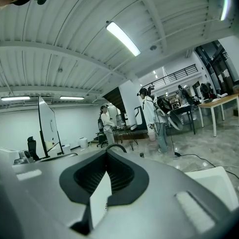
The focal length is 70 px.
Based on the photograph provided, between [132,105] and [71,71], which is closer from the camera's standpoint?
[71,71]

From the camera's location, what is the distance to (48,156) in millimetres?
692

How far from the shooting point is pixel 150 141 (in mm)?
2565

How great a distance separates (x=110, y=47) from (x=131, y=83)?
2.598m

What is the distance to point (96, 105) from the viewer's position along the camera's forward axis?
5209 mm

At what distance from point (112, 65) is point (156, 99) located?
6.404 feet

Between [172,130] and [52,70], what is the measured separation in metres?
4.427

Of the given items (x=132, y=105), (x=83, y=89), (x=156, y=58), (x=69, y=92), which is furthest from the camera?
(x=132, y=105)

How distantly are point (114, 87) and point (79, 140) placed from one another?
11.334 ft

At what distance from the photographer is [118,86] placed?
3.546m

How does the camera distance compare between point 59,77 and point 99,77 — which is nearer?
point 59,77

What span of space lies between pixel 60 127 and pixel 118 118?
3.555 meters

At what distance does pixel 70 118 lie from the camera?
3.752 m

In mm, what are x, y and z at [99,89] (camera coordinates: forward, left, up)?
(3732, 1053, 1648)

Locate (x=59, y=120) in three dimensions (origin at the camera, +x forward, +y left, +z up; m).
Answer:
(3.255, 3.289, -0.111)

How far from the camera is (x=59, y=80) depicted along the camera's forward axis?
188.3 centimetres

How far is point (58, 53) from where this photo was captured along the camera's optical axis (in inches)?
34.97

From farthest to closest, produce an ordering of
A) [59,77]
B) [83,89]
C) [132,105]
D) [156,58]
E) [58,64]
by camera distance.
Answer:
[132,105] → [83,89] → [156,58] → [59,77] → [58,64]

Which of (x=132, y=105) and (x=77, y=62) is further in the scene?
(x=132, y=105)

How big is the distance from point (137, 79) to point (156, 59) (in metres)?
1.069

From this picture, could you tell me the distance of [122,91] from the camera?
3491 mm

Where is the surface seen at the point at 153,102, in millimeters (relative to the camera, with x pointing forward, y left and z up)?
(1472, -698, 349)

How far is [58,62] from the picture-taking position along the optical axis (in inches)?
48.64
